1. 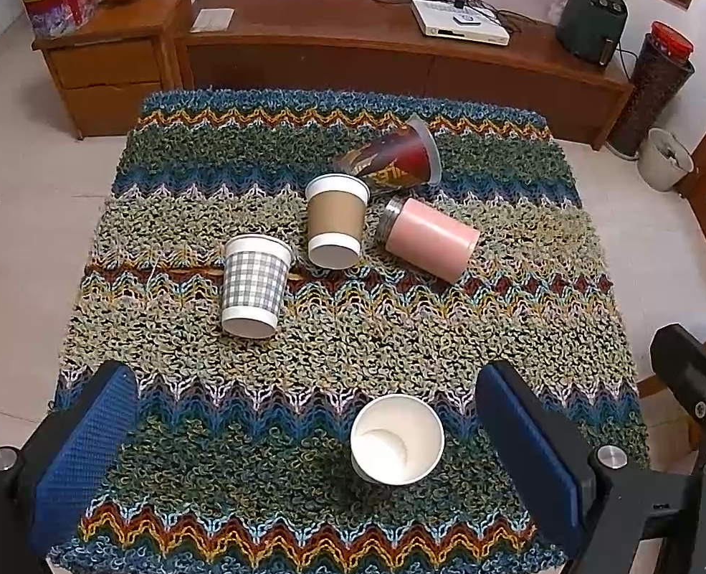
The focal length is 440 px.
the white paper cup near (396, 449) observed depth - 32.8 cm
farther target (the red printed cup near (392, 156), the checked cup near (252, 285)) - The red printed cup
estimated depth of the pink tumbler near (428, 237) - 45.1 cm
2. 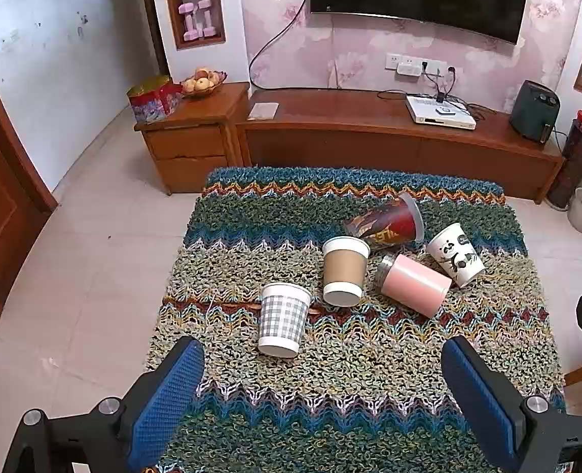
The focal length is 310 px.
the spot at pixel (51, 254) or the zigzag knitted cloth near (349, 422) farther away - The spot at pixel (51, 254)
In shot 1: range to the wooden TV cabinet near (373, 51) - 128.4 cm
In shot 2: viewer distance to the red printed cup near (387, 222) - 46.4 cm
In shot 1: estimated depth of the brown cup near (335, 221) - 44.0 cm
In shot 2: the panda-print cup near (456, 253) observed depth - 42.4 cm
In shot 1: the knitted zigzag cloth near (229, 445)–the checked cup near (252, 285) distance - 15.3 cm
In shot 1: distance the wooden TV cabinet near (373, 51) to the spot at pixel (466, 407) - 122.9 cm
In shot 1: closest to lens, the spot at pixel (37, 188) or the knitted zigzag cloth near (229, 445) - The knitted zigzag cloth near (229, 445)
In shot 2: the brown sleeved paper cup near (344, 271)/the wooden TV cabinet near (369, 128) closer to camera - The brown sleeved paper cup
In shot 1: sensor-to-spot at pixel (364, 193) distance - 47.2 cm
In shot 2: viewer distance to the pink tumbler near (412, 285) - 40.0 cm
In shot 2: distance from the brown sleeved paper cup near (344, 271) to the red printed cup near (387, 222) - 11.4 cm
